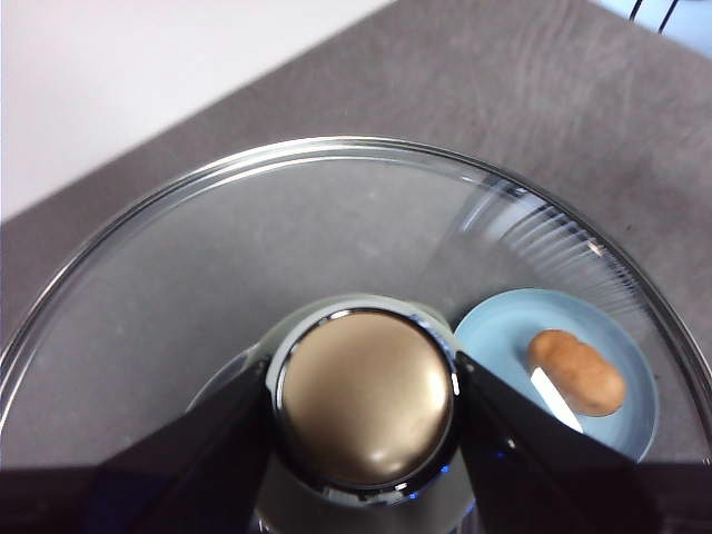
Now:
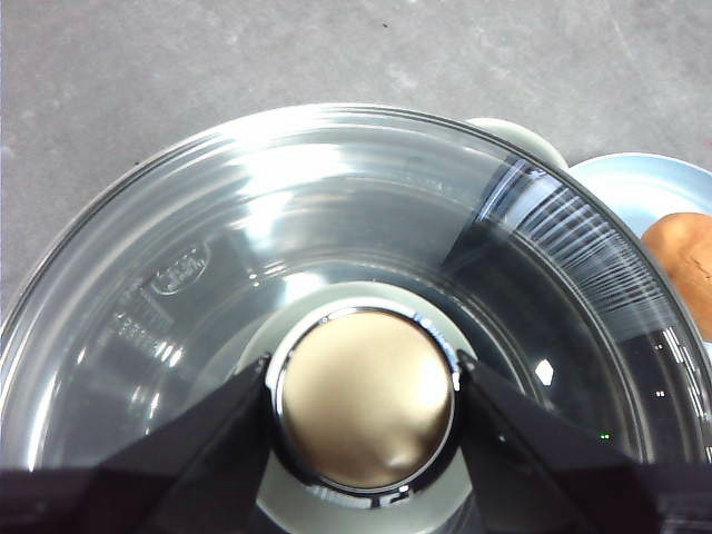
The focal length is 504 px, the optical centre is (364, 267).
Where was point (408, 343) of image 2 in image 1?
moved
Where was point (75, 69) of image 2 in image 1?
[157, 267]
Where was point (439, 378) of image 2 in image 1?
moved
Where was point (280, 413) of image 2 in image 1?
moved
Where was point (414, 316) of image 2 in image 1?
moved
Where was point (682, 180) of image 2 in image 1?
[558, 303]
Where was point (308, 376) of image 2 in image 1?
moved
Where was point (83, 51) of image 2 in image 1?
[161, 255]
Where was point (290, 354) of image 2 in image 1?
moved
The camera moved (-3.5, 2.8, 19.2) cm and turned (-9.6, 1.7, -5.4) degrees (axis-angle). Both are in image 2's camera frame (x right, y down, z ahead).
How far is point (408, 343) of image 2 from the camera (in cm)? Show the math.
In image 1: it moved, so can't triangulate
Estimated depth ~ 10.8 cm
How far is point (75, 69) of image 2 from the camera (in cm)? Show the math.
In image 1: (157, 267)
Lens distortion: small
Without the rotation = (157, 267) rotated by (9.6, -1.7, 5.4) degrees = (140, 160)
Parallax in y = 160 - 69 = 91 px
Pixels from centre = 160 - 267 = -107 px
Depth = (focal length * move down - pixels from centre * move ahead) / parallax = (504 * 2.8 - (-107) * 19.2) / 91 = (1411.2 - (-2054.4)) / 91 = 3465.6 / 91 = 38.1 cm
